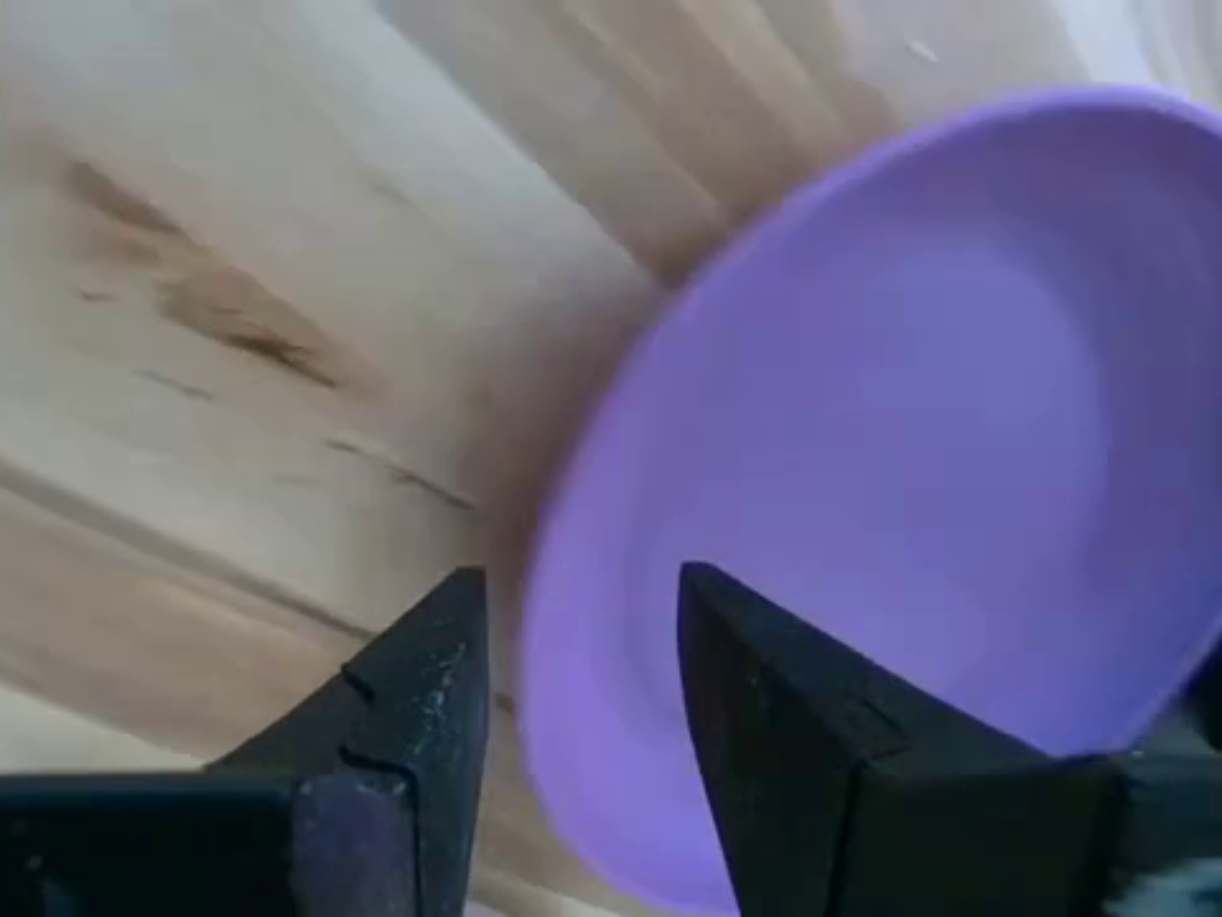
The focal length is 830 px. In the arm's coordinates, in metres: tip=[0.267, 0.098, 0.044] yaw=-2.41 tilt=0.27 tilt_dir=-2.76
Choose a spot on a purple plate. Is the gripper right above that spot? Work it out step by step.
Purple plate: at (955, 485)
Where the gripper would land: (492, 429)
Gap right in the picture ≈ 0.118 m
Gap up in the picture ≈ -0.028 m
Picture right, in the arm's axes = (cos(yaw), sin(yaw)) = (cos(-2.41), sin(-2.41)) = (-0.744, -0.668)
Picture up, in the arm's axes = (-sin(yaw), cos(yaw)) = (0.668, -0.744)
Move = gap right × picture right + gap up × picture up = 0.118 × (-0.744, -0.668) + (-0.028) × (0.668, -0.744) = (-0.106, -0.058) m
Target = tip + move = (0.267, 0.098) + (-0.106, -0.058) = (0.161, 0.040) m
Length of the move = √((-0.106)² + (-0.058)²) = 0.121 m
Lined up (within 0.02 m)? 0.121 ≥ 0.02, so no
